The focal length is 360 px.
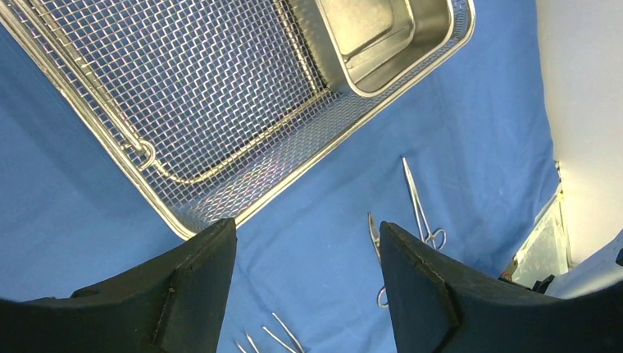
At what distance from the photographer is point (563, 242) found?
0.758 m

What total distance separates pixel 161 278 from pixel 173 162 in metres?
0.202

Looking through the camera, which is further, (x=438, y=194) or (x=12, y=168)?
(x=438, y=194)

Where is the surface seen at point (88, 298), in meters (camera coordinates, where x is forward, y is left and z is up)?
(0.062, 0.040, -0.022)

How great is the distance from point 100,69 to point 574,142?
2.464 feet

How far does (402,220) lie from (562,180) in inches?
18.96

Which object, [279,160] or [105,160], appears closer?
[105,160]

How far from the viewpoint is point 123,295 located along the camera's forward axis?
0.065 metres

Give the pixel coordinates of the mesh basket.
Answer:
(194, 74)

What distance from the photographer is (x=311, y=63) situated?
12.66 inches

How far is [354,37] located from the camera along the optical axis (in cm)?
34.5

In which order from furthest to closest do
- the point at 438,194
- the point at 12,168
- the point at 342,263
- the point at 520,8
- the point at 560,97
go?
1. the point at 560,97
2. the point at 520,8
3. the point at 438,194
4. the point at 342,263
5. the point at 12,168

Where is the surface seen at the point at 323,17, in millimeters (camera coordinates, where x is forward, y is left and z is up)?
(300, -10, 134)

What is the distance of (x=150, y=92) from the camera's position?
25.1cm

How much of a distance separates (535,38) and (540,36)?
1.14 inches

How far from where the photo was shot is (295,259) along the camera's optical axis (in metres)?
0.345

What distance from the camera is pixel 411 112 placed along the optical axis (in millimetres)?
413

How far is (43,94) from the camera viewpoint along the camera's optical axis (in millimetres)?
217
